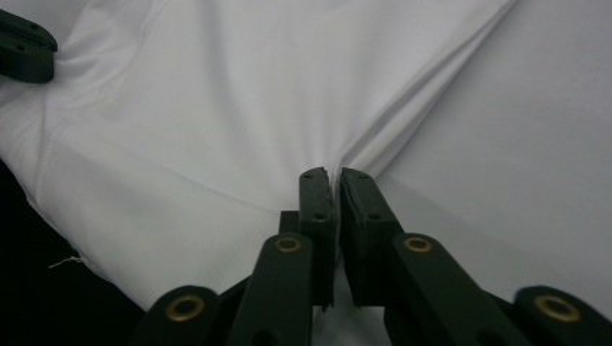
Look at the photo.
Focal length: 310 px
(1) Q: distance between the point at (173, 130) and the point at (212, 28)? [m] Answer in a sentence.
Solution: Measured in 3D, the distance from the point at (173, 130) to the point at (212, 28) is 0.068 meters.
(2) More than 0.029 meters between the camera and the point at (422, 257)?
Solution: Yep.
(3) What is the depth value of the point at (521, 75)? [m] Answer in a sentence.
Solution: The point at (521, 75) lies at roughly 0.133 meters from the camera.
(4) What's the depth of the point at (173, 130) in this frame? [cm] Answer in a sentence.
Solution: From where the picture was taken, the point at (173, 130) is about 13.3 centimeters away.
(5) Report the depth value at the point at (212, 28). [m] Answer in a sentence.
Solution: The estimated depth of the point at (212, 28) from the camera is 0.167 meters.
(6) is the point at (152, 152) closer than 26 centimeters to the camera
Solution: Yep.
